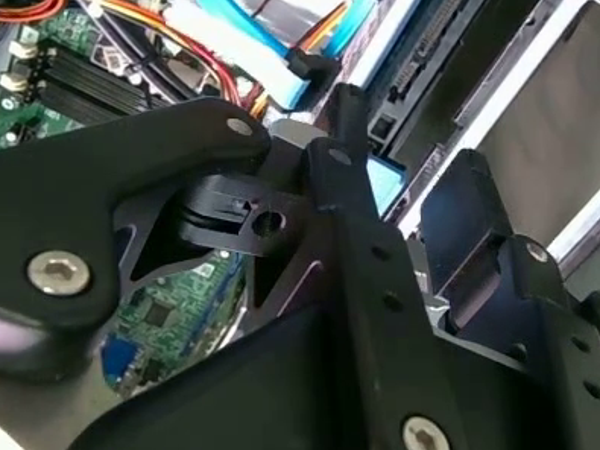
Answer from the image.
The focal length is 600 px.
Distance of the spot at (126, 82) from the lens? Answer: 32.4cm
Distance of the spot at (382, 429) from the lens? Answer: 6.4cm
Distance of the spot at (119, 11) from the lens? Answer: 22.4cm
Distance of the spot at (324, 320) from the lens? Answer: 8.4cm
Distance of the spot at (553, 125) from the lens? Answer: 26.2cm
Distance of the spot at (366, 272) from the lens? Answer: 8.5cm
